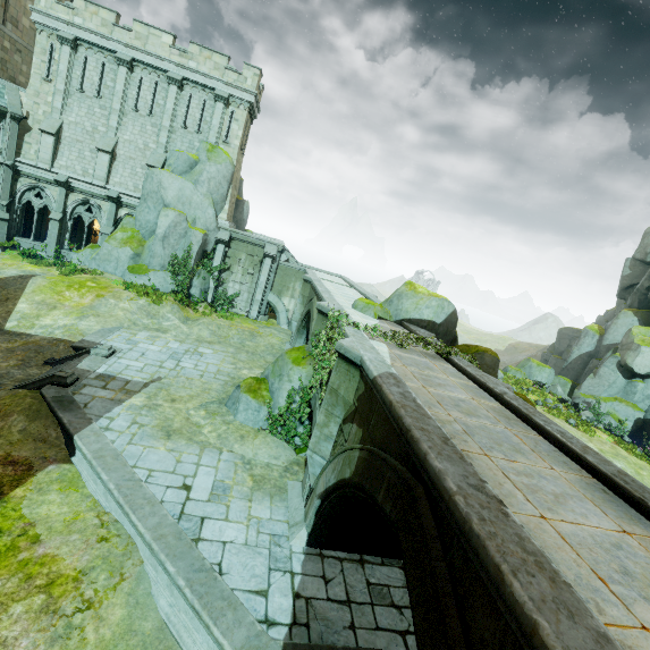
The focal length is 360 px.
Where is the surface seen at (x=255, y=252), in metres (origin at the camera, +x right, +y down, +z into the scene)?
(-5.14, -5.43, 26.87)

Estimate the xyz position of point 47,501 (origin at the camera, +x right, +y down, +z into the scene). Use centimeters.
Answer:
(-695, 441, 934)

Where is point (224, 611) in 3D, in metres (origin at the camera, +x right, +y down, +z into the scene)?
(-1.93, 5.47, 7.15)

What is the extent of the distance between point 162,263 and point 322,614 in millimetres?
21888

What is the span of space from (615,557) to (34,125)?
110ft

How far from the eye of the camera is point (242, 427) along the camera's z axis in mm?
13085

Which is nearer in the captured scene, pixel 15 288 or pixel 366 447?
pixel 366 447

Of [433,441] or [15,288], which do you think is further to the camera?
[15,288]

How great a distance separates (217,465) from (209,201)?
762 inches

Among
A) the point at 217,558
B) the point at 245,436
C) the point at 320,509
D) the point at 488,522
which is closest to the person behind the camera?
the point at 488,522

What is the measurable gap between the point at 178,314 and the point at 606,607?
2273cm

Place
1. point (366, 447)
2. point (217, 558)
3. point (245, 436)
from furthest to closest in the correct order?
point (245, 436), point (217, 558), point (366, 447)

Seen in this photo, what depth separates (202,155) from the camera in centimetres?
2472

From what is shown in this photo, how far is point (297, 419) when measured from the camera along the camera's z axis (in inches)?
506

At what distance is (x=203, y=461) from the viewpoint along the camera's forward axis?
1113cm

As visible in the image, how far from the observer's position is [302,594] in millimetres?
7967

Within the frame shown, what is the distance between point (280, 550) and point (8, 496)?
6.83 meters

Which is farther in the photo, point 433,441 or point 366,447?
point 366,447

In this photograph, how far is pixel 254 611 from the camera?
734 centimetres

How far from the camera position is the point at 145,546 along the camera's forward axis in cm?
829

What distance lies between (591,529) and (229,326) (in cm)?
2197

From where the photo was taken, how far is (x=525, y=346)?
241 ft

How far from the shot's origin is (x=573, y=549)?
409 cm
